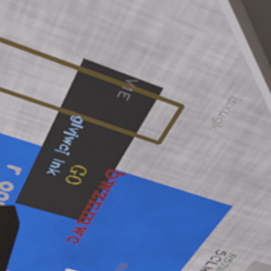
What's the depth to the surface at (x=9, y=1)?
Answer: 27.5 centimeters.
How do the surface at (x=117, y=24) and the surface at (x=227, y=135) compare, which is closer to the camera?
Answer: The surface at (x=117, y=24).
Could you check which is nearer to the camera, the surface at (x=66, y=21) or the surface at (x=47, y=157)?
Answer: The surface at (x=66, y=21).
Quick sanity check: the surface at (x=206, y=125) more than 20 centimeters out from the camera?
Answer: Yes.
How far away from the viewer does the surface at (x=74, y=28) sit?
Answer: 28.5 centimeters.
